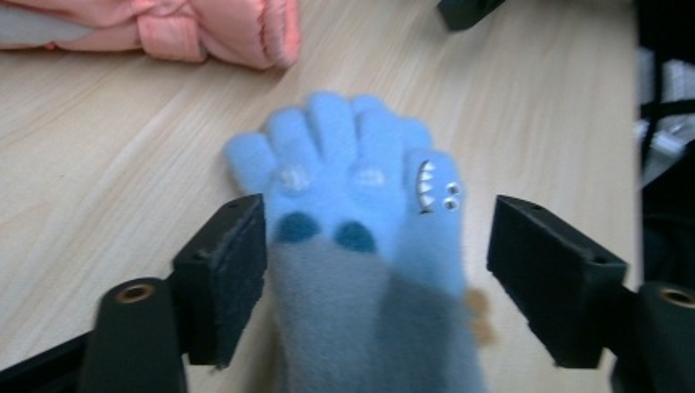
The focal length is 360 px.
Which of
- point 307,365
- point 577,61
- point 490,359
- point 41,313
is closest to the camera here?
point 307,365

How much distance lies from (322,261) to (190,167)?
0.072m

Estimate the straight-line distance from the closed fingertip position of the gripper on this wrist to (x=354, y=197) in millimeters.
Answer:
18

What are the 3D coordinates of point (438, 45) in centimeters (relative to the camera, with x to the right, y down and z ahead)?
(5.3, -8.9, 20.7)

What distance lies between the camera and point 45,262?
0.118 m

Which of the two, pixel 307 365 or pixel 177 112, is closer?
pixel 307 365

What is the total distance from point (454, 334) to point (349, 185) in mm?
63

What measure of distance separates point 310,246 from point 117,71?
0.124 metres

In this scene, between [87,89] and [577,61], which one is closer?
[87,89]

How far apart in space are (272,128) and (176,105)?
0.046 metres

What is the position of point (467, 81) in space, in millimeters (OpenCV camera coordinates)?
(67, -65, 198)

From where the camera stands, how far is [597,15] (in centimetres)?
25.7

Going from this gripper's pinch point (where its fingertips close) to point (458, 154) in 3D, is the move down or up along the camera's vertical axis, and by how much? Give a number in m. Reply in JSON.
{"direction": "up", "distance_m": 0.028}

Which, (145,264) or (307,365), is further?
(145,264)

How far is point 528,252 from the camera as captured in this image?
0.274ft

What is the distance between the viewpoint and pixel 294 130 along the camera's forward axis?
143 millimetres

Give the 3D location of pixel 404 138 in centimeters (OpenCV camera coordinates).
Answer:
(2.4, -2.5, 15.2)

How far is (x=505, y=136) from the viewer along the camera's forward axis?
18.6 cm

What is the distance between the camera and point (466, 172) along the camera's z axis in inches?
6.72

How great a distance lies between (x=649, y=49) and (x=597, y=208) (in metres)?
0.190

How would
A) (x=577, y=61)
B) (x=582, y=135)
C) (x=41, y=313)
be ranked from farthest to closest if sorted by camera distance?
1. (x=577, y=61)
2. (x=582, y=135)
3. (x=41, y=313)

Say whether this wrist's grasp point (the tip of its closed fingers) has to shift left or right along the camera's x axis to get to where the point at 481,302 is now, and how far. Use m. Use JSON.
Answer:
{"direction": "right", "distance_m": 0.045}

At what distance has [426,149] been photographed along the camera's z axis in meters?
0.150

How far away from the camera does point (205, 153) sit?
0.147 metres

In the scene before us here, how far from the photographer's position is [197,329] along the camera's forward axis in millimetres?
67

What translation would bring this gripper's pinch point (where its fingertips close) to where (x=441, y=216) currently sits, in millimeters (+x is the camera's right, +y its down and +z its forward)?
(22, -1, 7)

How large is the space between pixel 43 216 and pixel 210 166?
5.8 centimetres
